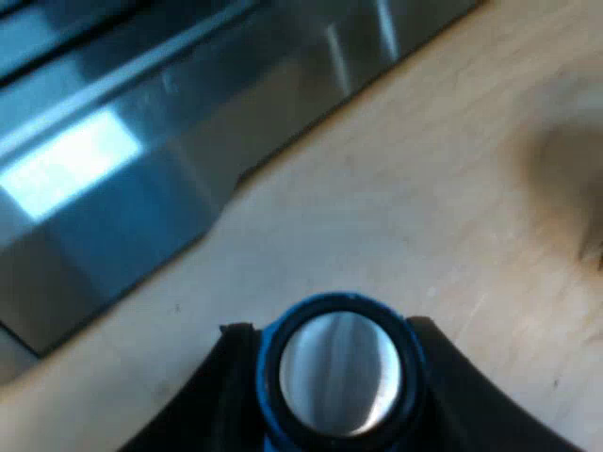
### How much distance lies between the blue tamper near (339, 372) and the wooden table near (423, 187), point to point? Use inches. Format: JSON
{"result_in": 5}

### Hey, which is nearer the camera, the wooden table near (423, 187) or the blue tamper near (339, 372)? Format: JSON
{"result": "blue tamper"}

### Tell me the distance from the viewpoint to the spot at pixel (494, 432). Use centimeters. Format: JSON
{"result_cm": 8}

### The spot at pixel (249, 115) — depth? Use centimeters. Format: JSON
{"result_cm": 14}

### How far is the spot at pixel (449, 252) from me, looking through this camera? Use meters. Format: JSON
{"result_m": 0.18}

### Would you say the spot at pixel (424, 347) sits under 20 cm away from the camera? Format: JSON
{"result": true}

